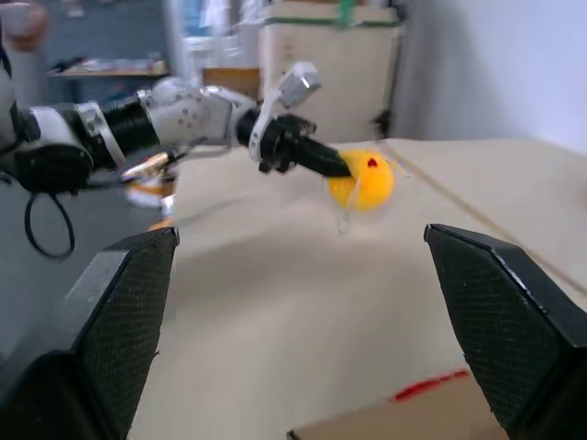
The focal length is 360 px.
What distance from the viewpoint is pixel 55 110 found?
345 millimetres

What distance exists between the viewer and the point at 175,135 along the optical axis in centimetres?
38.6

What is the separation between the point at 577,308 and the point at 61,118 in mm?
398

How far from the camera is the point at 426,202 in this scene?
0.519 metres

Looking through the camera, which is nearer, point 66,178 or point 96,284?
point 96,284

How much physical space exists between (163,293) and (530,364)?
0.080 meters

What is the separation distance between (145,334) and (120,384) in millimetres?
14

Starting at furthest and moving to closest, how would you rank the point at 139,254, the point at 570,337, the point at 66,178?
the point at 66,178
the point at 139,254
the point at 570,337

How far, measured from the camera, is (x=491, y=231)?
0.446 meters

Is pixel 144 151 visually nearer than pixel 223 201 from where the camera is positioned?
Yes

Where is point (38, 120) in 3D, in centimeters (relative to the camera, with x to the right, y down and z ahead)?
(-22.3, -8.9, 32.2)

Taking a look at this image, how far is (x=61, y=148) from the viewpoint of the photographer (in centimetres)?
31.4

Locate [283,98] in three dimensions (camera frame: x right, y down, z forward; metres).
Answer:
(-0.004, -0.125, 0.376)

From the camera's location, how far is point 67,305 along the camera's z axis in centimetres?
6.1

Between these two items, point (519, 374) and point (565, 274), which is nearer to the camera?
point (519, 374)

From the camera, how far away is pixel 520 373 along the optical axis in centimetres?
6.4

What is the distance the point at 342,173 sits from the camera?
0.369m

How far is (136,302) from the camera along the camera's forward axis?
0.073 meters

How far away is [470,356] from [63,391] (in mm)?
80

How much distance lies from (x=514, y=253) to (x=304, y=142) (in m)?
0.323

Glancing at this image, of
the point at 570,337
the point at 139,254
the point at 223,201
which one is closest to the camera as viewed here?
the point at 570,337

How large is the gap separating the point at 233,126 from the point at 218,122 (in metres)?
0.016

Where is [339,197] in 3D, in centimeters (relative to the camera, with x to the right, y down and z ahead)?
(5.4, -2.3, 38.2)
